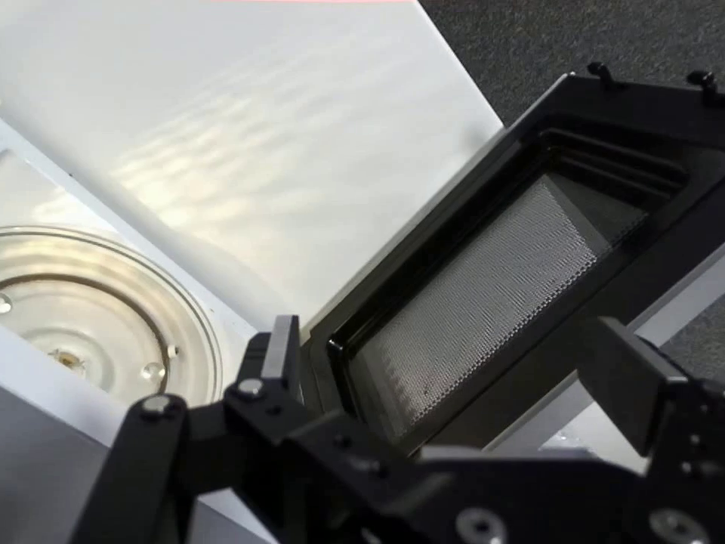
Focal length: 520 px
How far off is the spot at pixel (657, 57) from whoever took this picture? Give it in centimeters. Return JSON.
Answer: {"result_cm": 149.3}
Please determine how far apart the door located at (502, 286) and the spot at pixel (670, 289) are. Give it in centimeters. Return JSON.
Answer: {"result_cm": 12.9}
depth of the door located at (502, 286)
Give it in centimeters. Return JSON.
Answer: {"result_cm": 37.1}
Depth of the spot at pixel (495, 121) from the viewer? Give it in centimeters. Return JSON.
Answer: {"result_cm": 47.8}
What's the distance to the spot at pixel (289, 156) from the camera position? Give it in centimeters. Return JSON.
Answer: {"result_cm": 44.4}
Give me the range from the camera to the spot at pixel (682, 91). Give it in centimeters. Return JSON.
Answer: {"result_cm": 33.0}
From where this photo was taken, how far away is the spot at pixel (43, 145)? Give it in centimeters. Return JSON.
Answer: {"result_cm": 39.3}
